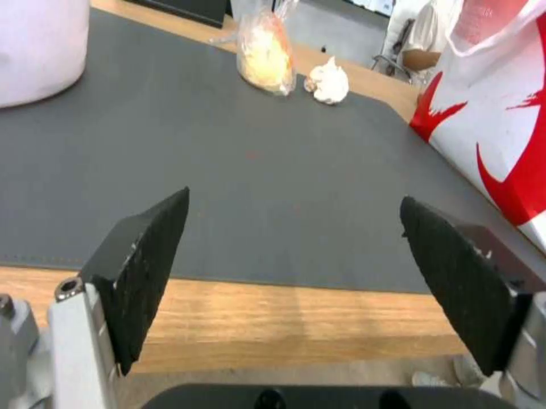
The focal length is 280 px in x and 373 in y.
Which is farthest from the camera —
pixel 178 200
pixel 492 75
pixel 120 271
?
pixel 492 75

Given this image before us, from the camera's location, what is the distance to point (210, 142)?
0.859ft

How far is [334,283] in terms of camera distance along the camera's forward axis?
0.190 metres

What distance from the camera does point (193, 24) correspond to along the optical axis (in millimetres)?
536

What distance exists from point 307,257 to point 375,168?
7.16 inches

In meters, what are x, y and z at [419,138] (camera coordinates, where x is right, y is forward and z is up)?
(0.257, 0.482, 0.090)

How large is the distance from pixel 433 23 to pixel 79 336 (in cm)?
243.9

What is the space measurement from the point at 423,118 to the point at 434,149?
2.00 inches

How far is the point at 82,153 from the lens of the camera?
0.650 feet

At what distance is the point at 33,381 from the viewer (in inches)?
2.64

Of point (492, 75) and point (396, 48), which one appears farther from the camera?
point (396, 48)

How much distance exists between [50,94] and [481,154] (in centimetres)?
49.1

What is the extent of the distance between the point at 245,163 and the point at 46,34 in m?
0.164

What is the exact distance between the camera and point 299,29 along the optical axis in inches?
129.29

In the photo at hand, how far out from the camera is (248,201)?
22.1 centimetres

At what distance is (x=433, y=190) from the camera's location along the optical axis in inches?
13.72

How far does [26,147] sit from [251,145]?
174 millimetres

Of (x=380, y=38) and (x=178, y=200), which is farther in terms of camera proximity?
(x=380, y=38)

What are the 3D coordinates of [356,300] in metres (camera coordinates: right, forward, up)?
(0.057, 0.187, -0.047)

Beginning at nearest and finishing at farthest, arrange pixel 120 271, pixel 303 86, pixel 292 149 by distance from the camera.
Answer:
pixel 120 271 → pixel 292 149 → pixel 303 86

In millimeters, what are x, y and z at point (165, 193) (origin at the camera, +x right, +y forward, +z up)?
(-76, 198, 7)

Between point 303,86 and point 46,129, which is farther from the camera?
point 303,86

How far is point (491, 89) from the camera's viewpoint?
0.352m
